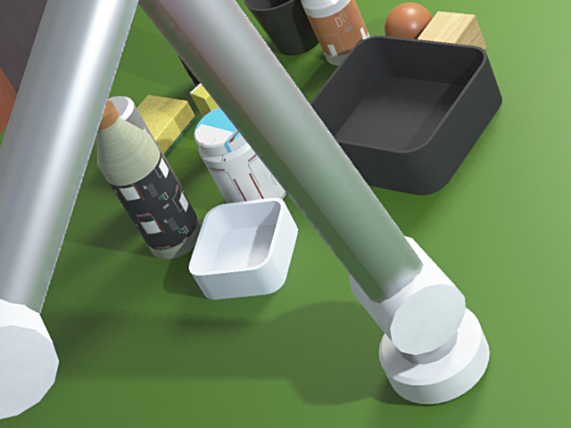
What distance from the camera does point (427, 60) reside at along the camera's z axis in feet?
4.908

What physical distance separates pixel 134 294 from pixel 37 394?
1.970ft

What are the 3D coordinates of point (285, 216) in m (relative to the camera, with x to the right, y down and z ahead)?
(0.000, 0.002, 1.404)

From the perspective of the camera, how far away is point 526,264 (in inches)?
50.45

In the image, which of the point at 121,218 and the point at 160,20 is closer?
the point at 160,20

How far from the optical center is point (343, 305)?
4.369 ft

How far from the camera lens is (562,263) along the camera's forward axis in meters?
1.266

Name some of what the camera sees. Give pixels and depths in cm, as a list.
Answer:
- ball (407, 20): 153.3 cm
- bottle (145, 186): 140.8 cm

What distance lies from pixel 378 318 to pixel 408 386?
80mm

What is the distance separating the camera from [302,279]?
54.26 inches

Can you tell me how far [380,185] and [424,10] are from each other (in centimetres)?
23.7

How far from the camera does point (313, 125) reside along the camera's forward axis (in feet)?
3.338

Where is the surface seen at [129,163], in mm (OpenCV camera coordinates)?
(-156, -51, 1388)

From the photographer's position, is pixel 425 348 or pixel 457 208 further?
pixel 457 208

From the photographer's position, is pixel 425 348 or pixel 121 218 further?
pixel 121 218

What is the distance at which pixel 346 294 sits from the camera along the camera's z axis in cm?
134.0

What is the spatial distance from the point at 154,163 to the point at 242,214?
4.31 inches

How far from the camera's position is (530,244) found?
129.7cm
